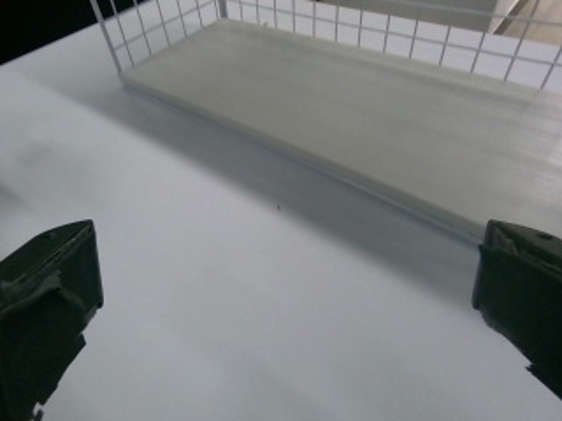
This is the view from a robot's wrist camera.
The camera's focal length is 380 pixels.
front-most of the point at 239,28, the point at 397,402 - the point at 397,402
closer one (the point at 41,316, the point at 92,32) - the point at 41,316
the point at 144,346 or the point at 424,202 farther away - the point at 424,202
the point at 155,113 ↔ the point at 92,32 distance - 9.5 in
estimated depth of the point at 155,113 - 13.4 in
